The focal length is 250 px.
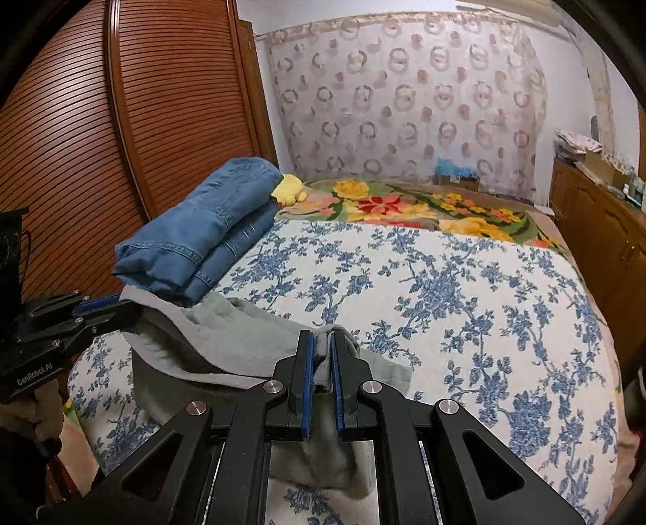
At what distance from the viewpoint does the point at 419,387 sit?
0.180m

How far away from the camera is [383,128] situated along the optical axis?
167.6 cm

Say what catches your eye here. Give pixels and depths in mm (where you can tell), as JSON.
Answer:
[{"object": "blue-flowered spread", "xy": [444, 291], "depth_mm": 259}, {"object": "yellow plush toy", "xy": [289, 188], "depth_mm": 1153}, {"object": "bright floral blanket", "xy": [404, 202], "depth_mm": 1105}, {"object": "slatted wooden wardrobe", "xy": [121, 121]}]

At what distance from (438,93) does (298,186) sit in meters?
1.328

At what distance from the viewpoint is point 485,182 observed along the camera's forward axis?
1.550m

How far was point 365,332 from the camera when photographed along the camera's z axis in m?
0.236

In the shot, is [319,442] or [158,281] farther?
[158,281]

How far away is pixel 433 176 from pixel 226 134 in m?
1.557

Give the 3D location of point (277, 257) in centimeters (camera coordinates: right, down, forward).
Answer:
(-6.3, -2.9, 36.1)

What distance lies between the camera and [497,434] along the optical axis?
128 mm

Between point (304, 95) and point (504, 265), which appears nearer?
point (504, 265)

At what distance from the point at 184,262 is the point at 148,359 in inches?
6.74

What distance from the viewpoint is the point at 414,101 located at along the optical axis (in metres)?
1.440

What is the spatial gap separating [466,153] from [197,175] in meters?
1.819

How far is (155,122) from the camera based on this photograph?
64.2 centimetres

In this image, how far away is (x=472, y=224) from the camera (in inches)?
34.53

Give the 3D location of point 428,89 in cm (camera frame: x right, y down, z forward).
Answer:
(79.2, -138.2, 133.7)

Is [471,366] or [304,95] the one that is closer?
[471,366]
